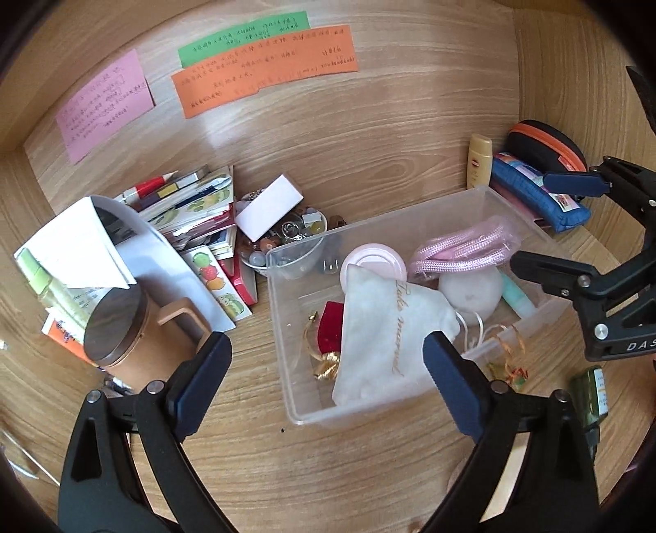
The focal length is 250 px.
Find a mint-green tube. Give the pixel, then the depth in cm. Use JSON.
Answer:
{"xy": [519, 295], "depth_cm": 20.2}

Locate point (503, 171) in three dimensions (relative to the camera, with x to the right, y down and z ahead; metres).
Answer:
(0.268, -0.144, 0.298)

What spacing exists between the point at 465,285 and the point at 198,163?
0.317 meters

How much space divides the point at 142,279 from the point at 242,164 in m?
0.175

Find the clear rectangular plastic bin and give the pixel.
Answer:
(389, 362)

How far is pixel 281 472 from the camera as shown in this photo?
15.4cm

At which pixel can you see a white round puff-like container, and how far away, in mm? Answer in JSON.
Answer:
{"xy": [472, 291], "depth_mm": 199}

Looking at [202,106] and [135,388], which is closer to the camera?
[135,388]

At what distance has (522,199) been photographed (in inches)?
10.86

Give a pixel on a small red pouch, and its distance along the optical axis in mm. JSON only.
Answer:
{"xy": [331, 328], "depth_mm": 230}

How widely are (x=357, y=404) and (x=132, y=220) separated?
19.6 cm

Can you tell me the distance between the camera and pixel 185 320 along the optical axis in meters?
0.221

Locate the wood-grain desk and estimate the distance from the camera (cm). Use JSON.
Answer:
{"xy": [328, 472], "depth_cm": 15.1}

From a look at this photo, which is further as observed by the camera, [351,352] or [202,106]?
[202,106]

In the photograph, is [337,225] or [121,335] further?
[337,225]

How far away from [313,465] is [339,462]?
22mm

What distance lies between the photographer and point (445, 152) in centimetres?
33.6

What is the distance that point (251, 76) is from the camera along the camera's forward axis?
0.210 m

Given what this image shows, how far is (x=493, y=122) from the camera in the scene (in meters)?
0.311

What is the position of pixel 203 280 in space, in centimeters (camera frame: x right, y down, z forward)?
(-12.4, 1.4, 22.7)

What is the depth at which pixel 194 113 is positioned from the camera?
0.216m

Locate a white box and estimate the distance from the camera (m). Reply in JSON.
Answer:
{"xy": [269, 207], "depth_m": 0.247}

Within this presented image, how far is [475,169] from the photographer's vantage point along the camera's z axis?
1.063 ft
